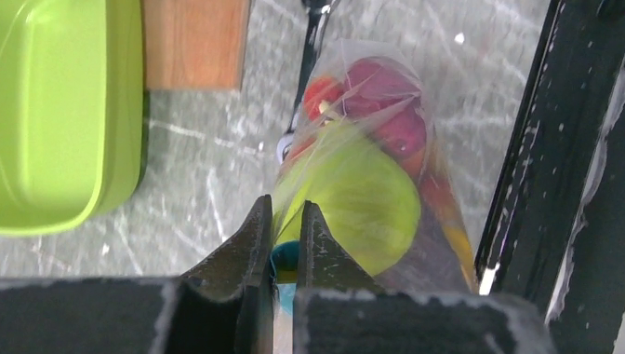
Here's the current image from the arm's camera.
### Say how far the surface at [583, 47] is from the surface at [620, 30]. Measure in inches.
Around 1.2 in.

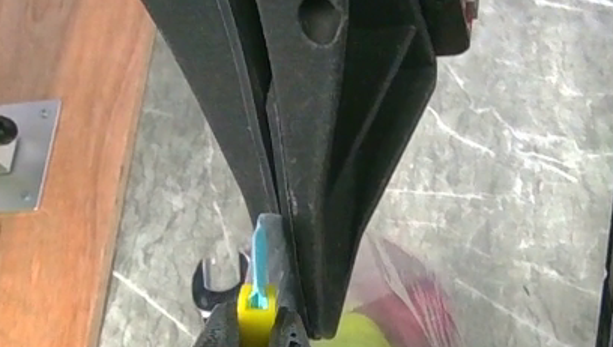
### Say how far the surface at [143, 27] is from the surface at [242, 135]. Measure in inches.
Around 17.5 in.

